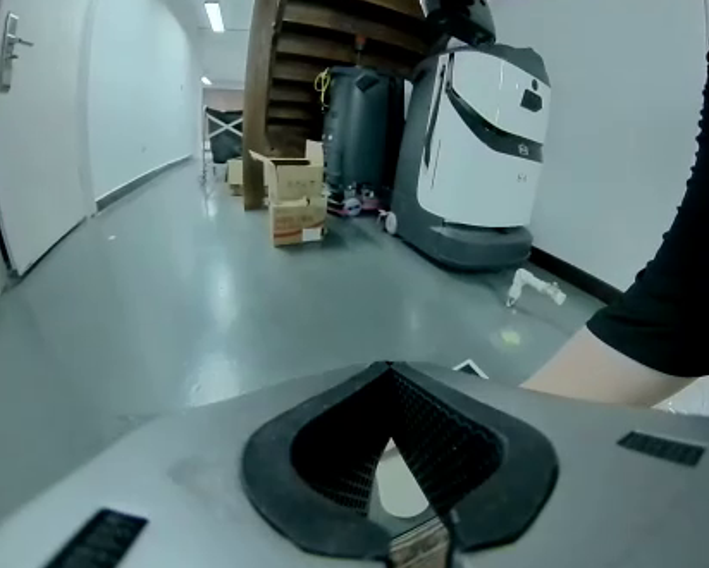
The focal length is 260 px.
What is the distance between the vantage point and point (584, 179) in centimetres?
92.9

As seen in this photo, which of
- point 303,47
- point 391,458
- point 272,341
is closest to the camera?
point 391,458

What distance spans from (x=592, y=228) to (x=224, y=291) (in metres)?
1.69

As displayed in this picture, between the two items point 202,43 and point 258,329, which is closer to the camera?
point 258,329

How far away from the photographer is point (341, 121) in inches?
60.73

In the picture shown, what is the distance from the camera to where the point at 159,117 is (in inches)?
94.28

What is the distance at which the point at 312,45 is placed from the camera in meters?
1.41

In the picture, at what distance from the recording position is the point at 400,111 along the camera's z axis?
5.055 feet

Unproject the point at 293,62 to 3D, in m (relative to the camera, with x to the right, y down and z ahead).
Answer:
(-0.534, -1.709, 1.571)

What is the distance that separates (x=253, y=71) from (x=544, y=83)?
1.67m

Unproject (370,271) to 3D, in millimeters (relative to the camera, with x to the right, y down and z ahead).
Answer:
(72, -57, 1157)

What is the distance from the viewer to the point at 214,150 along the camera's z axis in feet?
7.64

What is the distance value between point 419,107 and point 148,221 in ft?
5.92

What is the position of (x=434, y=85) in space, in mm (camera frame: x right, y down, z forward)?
(374, -948, 972)

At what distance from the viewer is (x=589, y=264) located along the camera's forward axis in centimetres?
101.9

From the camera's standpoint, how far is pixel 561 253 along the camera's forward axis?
1.15m

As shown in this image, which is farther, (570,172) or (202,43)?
(202,43)

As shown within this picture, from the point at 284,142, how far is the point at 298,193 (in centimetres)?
163.3

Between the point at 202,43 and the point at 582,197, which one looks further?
the point at 202,43

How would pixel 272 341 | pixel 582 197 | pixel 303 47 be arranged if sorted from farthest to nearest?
pixel 303 47
pixel 582 197
pixel 272 341

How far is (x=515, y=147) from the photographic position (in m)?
0.88

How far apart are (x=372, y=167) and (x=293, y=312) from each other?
129.0 cm

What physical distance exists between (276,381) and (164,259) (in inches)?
34.98
